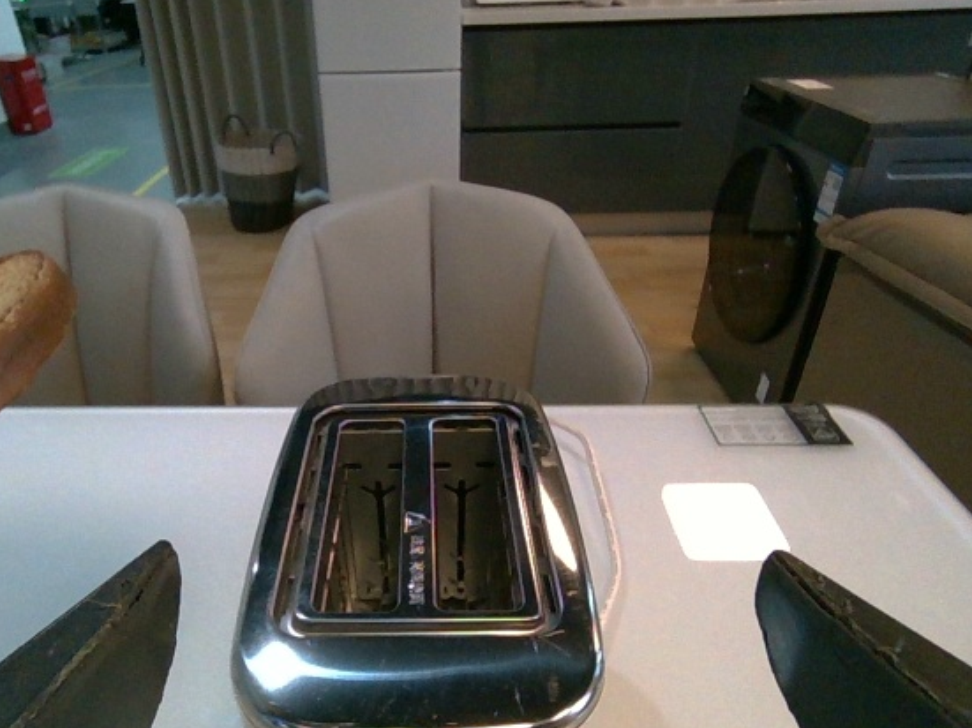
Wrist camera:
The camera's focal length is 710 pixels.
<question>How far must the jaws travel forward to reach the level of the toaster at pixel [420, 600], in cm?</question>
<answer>The toaster at pixel [420, 600]: 14.1 centimeters.</answer>
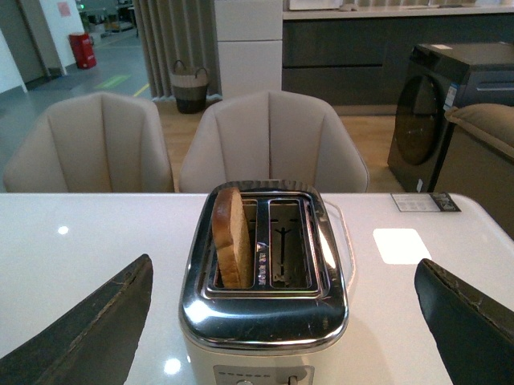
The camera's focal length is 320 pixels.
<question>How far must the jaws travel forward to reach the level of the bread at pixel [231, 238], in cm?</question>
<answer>The bread at pixel [231, 238]: 17.1 centimeters.</answer>
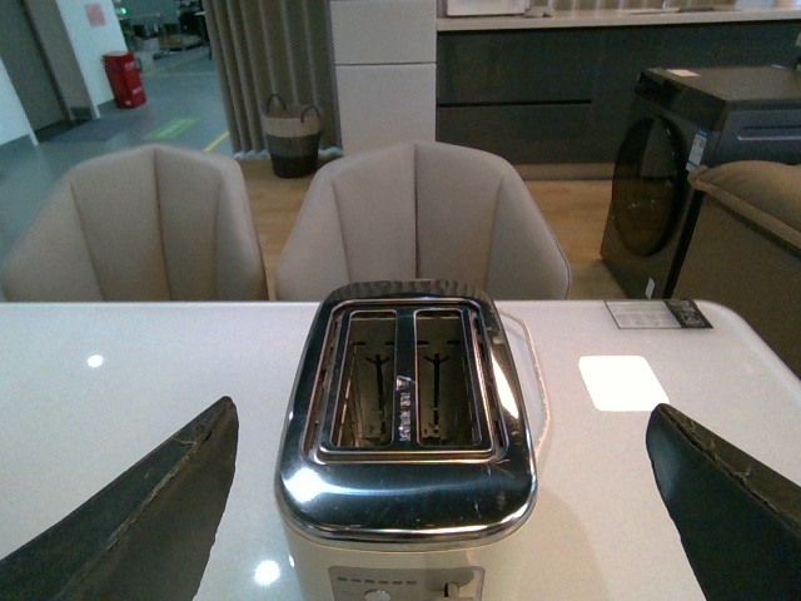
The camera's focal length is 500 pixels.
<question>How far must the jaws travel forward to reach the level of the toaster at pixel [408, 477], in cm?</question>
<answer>The toaster at pixel [408, 477]: 11.3 centimeters.</answer>
